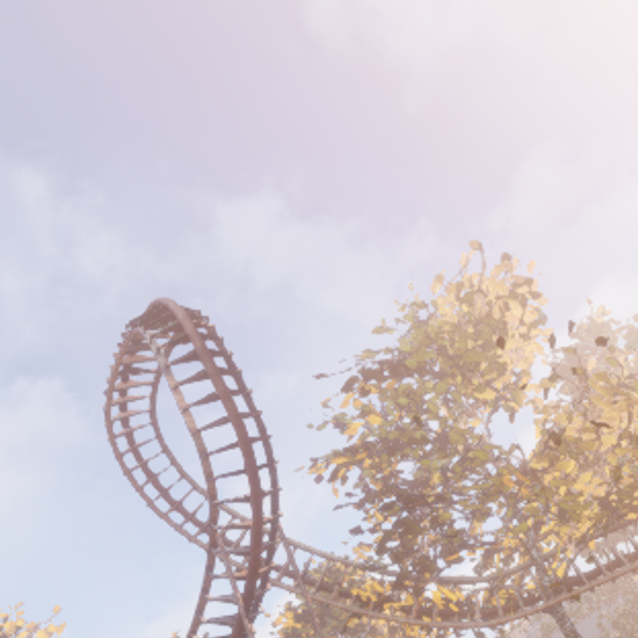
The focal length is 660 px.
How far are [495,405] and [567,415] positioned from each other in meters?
4.73

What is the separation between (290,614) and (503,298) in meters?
25.4

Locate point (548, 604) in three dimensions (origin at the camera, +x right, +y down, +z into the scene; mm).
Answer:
(9095, 11325, 24015)

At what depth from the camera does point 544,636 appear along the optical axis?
5763cm

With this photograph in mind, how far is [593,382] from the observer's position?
22.1 meters

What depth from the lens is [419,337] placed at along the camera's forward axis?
1052 inches

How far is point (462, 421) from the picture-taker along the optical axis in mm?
15128

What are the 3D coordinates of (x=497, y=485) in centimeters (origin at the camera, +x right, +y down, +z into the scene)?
(639, 601, 2227)

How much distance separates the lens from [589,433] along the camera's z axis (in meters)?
22.1

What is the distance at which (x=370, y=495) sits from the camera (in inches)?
1214

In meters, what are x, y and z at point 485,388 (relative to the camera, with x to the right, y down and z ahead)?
(7.28, 3.19, 27.75)

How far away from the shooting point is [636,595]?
158ft

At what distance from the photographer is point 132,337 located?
25914 millimetres

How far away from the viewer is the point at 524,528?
22.4m

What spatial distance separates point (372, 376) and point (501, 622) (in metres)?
11.2
